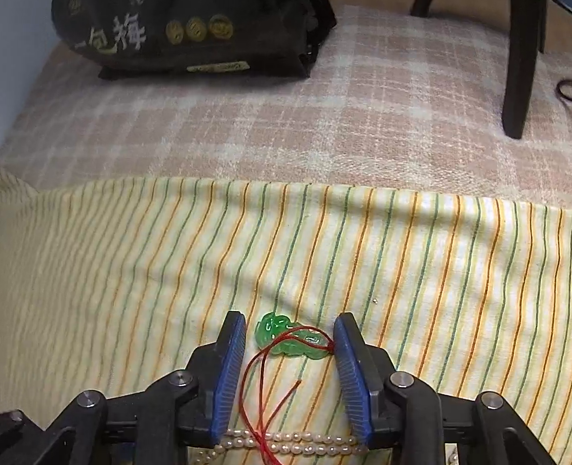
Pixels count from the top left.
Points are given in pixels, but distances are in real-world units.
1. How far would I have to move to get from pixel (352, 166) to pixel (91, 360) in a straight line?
around 169 mm
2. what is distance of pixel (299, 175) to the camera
around 143 mm
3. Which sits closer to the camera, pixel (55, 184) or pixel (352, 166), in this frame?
pixel (352, 166)
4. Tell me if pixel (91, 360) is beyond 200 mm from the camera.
no
